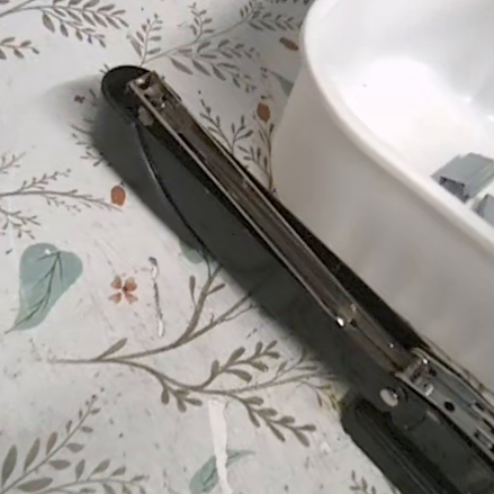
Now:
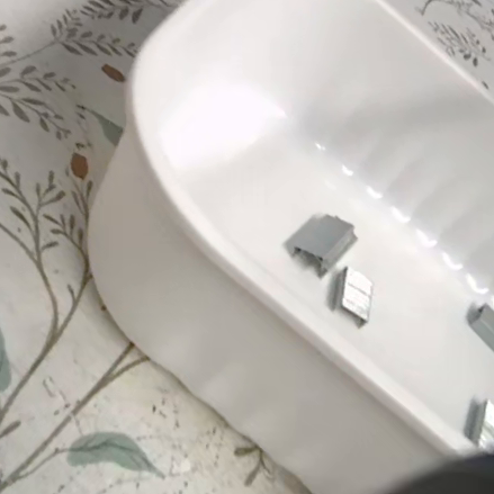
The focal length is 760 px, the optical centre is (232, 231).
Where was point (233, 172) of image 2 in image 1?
[387, 116]
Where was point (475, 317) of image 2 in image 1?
out of view
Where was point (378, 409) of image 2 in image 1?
out of view
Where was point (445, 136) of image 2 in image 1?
out of view
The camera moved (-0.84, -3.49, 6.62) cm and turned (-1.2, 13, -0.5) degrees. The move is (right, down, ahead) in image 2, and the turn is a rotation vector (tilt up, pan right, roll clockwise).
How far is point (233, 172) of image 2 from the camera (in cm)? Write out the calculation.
Match in image 1: (387, 116)
Lens distortion: small, but non-square pixels can throw off triangulation
Depth: about 29.3 cm
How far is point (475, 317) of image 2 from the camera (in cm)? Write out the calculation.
Match in image 1: out of view, so can't triangulate
Depth: about 32.0 cm
